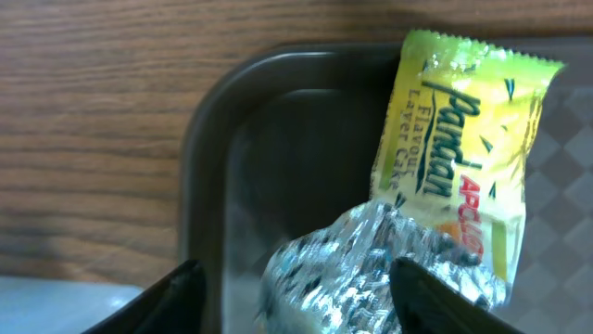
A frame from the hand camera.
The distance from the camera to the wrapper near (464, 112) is 10.4 cm.
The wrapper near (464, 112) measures 4.9 cm across.
